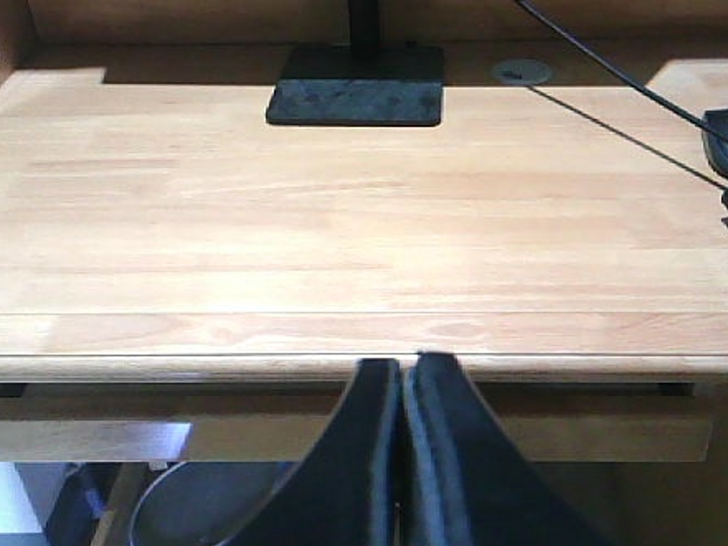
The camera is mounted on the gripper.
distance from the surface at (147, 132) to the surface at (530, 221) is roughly 15.1 inches
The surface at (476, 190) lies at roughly 27.2 inches from the camera.
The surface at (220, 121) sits 31.9 inches from the camera.
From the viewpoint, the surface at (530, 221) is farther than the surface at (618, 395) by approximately 3.8 inches.
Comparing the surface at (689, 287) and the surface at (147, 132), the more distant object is the surface at (147, 132).
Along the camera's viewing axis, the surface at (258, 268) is 24.9 inches out.
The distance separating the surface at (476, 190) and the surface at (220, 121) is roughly 10.9 inches.
